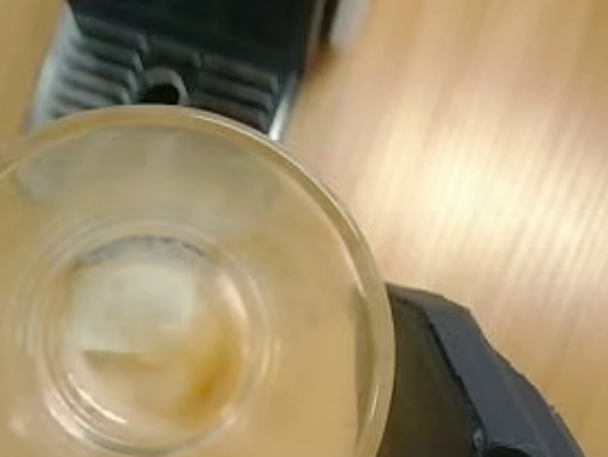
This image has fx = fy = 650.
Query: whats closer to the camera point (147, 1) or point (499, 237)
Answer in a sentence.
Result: Point (147, 1) is the nearer one.
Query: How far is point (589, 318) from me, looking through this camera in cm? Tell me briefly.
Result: Roughly 24.8 centimetres.
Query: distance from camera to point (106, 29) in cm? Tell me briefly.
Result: 22.6 centimetres, roughly.
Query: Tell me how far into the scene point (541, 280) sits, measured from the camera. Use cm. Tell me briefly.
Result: 24.9 centimetres or so.
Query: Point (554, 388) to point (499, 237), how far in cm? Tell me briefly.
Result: Best guess: 5.6 centimetres.
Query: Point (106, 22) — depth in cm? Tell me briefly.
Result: Depth: 22.6 centimetres.
